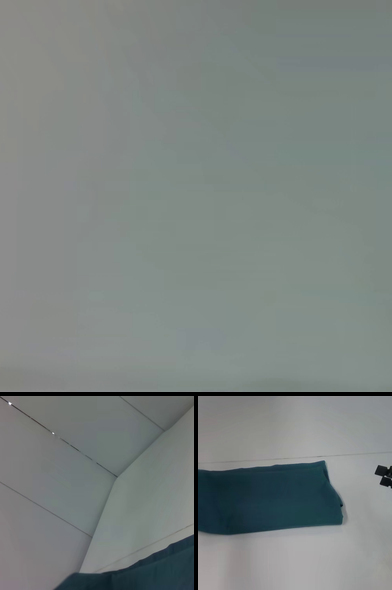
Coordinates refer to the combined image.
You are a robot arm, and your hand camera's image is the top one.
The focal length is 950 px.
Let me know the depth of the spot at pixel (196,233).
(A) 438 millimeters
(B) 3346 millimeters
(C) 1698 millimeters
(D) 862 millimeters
(A)
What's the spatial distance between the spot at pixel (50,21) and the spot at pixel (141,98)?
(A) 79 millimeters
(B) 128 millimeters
(A)
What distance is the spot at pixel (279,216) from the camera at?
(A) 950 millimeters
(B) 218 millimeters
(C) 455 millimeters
(C)
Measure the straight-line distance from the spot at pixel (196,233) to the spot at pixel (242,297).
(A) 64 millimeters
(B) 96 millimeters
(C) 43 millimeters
(C)
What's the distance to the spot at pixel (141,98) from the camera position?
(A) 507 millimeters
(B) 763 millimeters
(A)
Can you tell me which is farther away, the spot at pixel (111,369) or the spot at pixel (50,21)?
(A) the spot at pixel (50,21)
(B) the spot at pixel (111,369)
(A)
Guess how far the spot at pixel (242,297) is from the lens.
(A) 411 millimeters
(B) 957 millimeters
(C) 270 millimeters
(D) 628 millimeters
(A)
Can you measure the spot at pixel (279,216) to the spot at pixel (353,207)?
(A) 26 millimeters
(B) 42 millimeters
(B)
